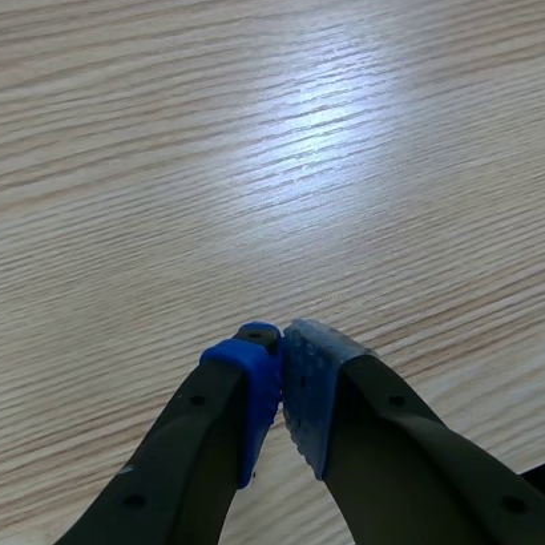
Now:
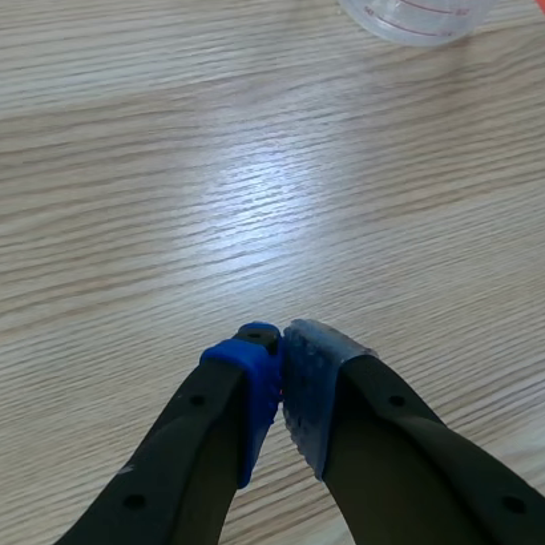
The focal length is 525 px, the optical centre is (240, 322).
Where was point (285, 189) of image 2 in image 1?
[371, 38]
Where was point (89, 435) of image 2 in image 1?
[167, 292]
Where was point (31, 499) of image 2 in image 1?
[110, 354]
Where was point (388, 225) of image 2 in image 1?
[488, 77]
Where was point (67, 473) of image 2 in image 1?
[145, 330]
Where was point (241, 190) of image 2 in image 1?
[322, 40]
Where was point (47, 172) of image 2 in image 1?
[114, 22]
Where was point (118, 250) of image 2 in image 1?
[192, 104]
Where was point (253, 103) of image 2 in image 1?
out of view
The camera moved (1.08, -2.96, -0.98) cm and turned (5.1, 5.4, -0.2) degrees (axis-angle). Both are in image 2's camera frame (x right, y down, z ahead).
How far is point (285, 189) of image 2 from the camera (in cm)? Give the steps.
In image 1: (371, 38)
Lens distortion: small
Corrected for the turn = (371, 38) rotated by (-5.1, -5.4, 0.2) degrees = (316, 101)
Parallax in y = 101 - 189 = -88 px
Pixels from centre = 101 - 322 = -221 px
Depth = (focal length × move down - pixels from centre × move ahead) / parallax = (525 × (-2.96) - (-221) × (-0.98)) / (-88) = (-1554 - 216.58) / (-88) = -1770.58 / (-88) = 20.1 cm
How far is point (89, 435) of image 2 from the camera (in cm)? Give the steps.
In image 1: (167, 292)
Lens distortion: small
Corrected for the turn = (167, 292) rotated by (-5.1, -5.4, 0.2) degrees = (116, 338)
Parallax in y = 338 - 435 = -97 px
Pixels from centre = 338 - 322 = 16 px
Depth = (focal length × move down - pixels from centre × move ahead) / parallax = (525 × (-2.96) - 16 × (-0.98)) / (-97) = (-1554 - (-15.68)) / (-97) = -1538.32 / (-97) = 15.9 cm
